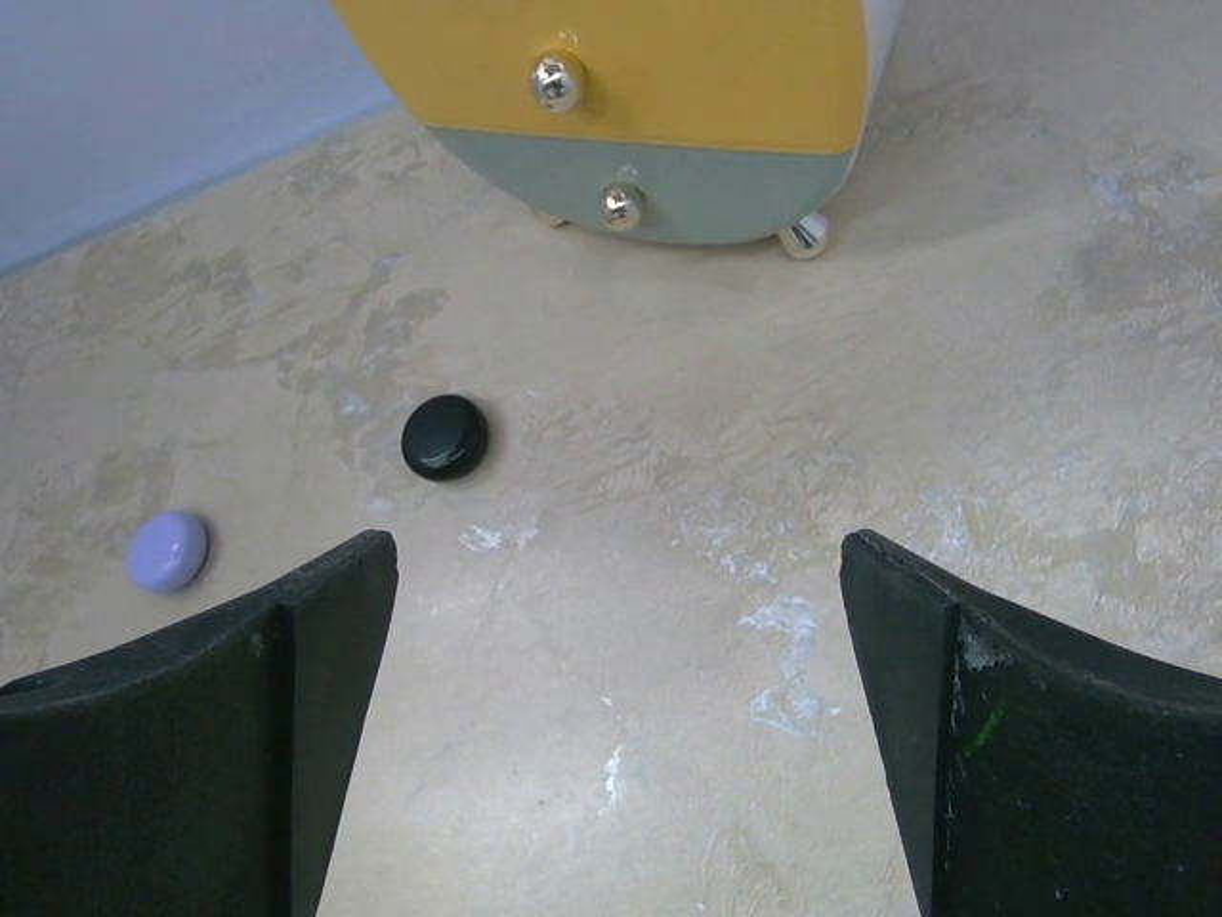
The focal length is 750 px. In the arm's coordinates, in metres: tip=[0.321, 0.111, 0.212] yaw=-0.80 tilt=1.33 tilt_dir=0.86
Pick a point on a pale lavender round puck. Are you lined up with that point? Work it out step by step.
Pale lavender round puck: at (167, 553)
Going straight down, the gripper lands at: (780, 684)
Offset right in the picture ≈ -0.342 m
Offset up in the picture ≈ 0.087 m
Picture right, in the arm's axes = (cos(yaw), sin(yaw)) = (cos(-0.80), sin(-0.80)) = (0.697, -0.717)
Picture up, in the arm's axes = (-sin(yaw), cos(yaw)) = (0.717, 0.697)
Move = offset right × picture right + offset up × picture up = -0.342 × (0.697, -0.717) + 0.087 × (0.717, 0.697) = (-0.176, 0.306) m
Goal = tip + move = (0.321, 0.111) + (-0.176, 0.306) = (0.145, 0.417) m
Distance to move = √((-0.176)² + 0.306²) = 0.353 m
Lined up (within 0.02 m)? 0.353 ≥ 0.02, so no
